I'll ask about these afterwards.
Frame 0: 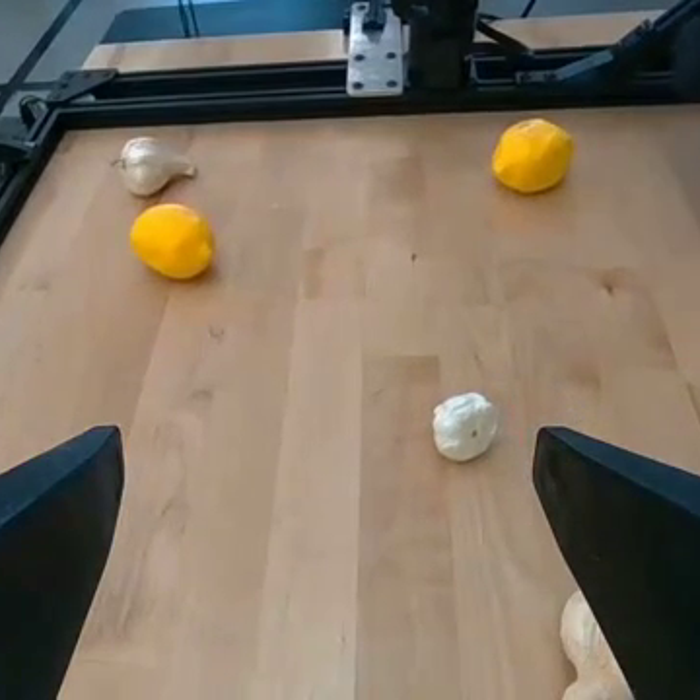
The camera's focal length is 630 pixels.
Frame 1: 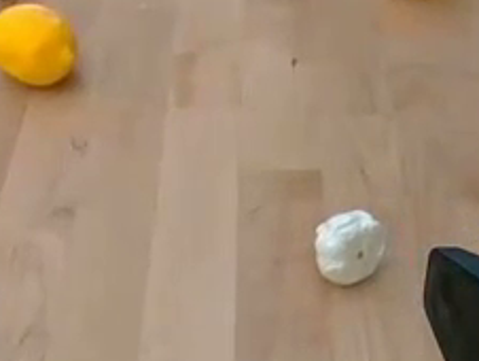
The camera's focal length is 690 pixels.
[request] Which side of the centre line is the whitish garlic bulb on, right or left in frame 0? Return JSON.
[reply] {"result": "right"}
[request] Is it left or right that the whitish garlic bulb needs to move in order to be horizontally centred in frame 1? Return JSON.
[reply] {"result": "left"}
